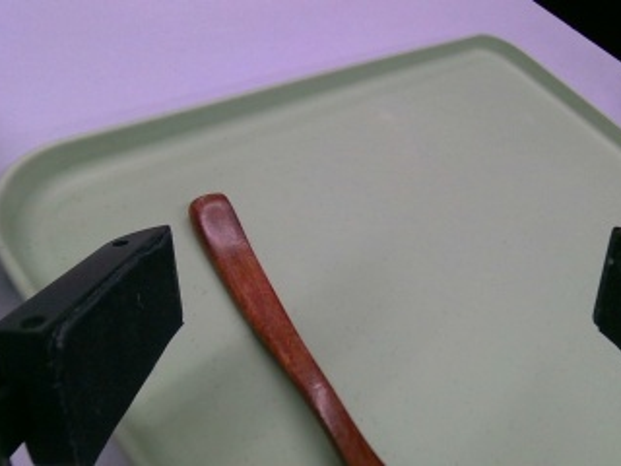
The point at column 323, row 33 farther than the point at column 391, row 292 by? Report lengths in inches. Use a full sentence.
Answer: Measured from the camera, the point at column 323, row 33 sits behind the point at column 391, row 292 by 4.3 inches.
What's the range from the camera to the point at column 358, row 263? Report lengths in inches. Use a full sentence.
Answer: The camera sees the point at column 358, row 263 at a depth of 6.9 inches.
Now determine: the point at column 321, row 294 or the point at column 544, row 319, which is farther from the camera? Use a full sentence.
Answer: Seen from the camera, of the point at column 321, row 294 and the point at column 544, row 319 the further one is the point at column 544, row 319.
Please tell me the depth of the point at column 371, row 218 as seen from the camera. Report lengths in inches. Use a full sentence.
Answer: From the lens, the point at column 371, row 218 is about 7.5 inches away.
